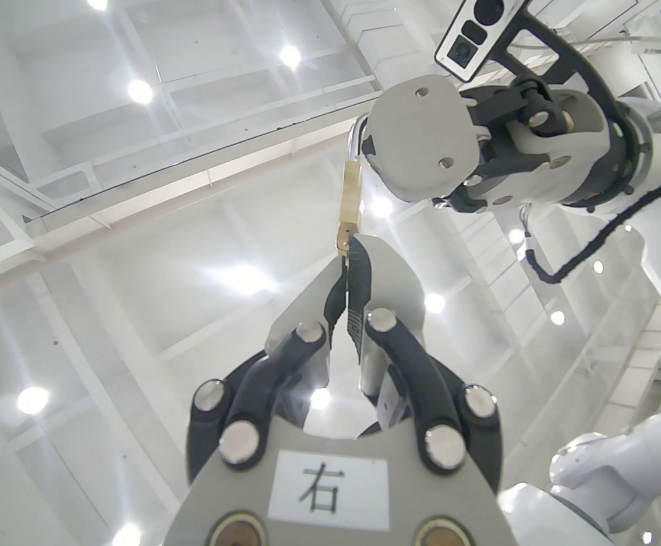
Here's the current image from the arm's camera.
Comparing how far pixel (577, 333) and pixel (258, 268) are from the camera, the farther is pixel (577, 333).
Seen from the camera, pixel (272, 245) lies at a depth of 9.9ft.
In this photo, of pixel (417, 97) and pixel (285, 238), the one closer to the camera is pixel (417, 97).
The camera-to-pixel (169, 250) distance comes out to 8.8ft.
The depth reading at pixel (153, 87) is 8.7ft.
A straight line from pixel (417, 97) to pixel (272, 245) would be 9.7ft long.
